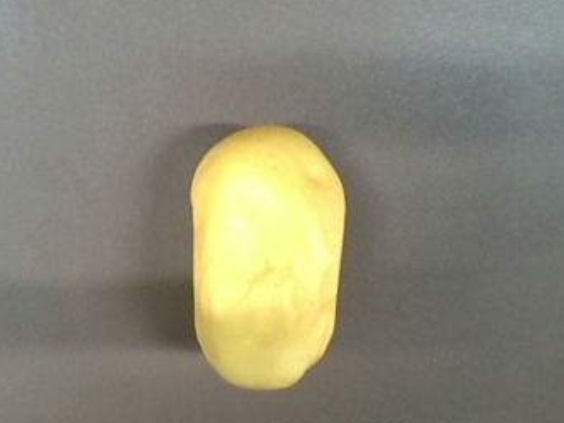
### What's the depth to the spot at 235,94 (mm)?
~246 mm

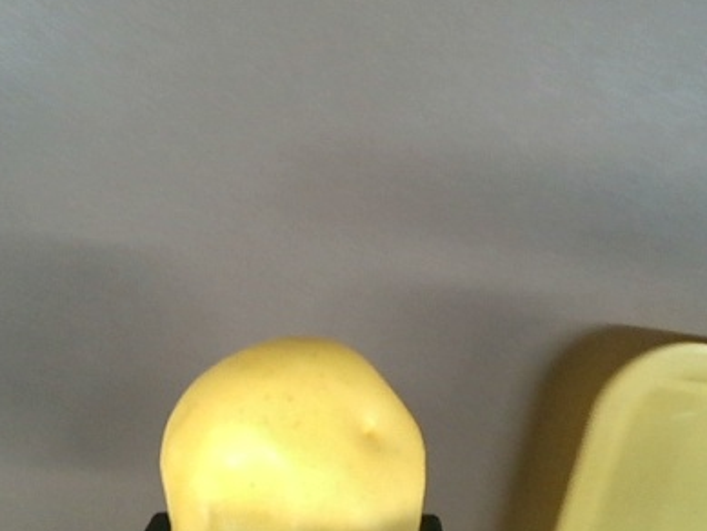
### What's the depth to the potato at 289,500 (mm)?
~126 mm

